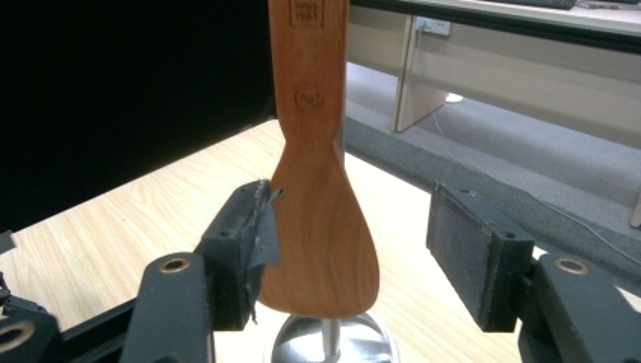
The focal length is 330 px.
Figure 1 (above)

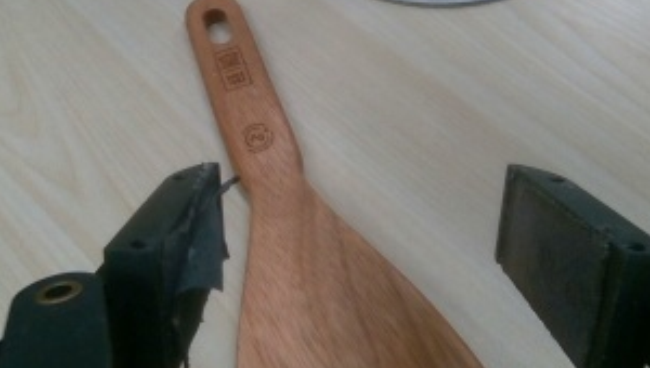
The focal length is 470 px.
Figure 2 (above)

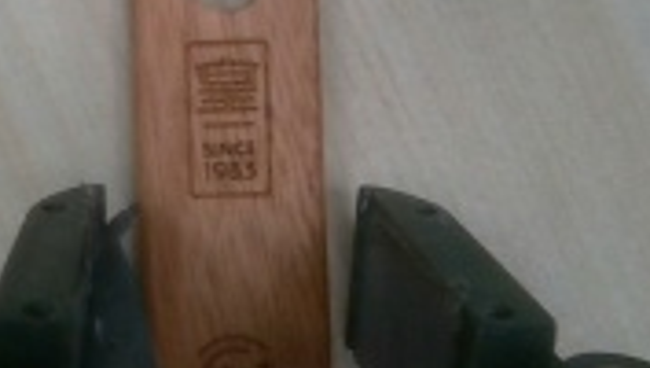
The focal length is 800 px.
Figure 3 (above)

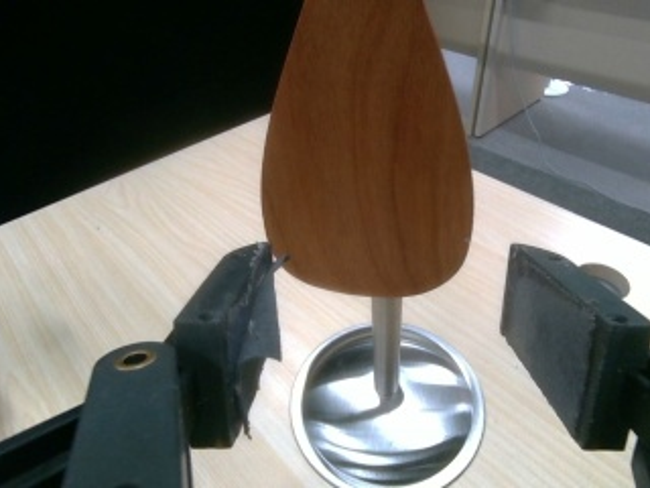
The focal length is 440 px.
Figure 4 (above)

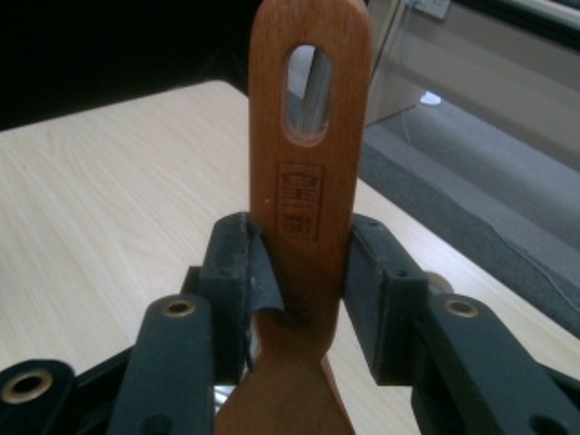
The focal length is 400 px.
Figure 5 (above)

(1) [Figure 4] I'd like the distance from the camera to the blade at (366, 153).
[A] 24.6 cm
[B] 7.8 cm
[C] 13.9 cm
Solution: C
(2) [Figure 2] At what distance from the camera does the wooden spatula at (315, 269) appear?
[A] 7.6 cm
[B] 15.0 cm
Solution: B
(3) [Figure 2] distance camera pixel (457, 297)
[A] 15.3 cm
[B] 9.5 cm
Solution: A
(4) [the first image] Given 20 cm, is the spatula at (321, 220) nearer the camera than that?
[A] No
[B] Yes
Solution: B
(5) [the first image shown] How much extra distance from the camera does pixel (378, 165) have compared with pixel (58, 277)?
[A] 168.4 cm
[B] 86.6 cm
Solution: A
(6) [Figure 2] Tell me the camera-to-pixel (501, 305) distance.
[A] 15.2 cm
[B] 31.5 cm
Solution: A
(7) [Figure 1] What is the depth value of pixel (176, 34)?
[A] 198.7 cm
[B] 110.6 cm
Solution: B
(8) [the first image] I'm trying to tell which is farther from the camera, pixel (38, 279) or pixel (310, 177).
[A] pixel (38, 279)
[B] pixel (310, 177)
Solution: A
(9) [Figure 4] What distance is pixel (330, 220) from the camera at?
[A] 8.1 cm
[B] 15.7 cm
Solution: B
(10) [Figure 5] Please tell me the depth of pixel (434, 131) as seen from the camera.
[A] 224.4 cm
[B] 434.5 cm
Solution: A
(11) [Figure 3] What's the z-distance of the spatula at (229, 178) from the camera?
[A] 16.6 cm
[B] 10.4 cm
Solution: B
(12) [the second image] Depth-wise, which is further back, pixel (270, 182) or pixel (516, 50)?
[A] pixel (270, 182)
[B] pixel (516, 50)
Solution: B
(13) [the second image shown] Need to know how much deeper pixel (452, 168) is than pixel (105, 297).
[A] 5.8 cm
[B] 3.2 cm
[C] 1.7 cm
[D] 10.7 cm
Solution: D
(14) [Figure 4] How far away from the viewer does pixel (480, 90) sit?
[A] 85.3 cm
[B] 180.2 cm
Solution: B
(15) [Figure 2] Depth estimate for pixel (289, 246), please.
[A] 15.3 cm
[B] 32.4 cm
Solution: A
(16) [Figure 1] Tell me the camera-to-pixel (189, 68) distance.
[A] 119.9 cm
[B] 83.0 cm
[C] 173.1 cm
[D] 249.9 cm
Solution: A
